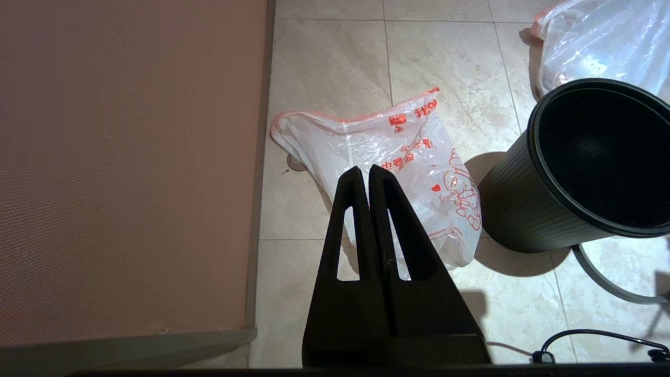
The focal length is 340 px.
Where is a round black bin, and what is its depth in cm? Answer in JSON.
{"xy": [592, 192], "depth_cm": 65.2}
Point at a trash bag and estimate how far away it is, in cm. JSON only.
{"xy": [396, 139], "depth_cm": 75.8}
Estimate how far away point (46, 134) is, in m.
0.19
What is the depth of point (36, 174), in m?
0.19
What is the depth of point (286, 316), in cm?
63.1
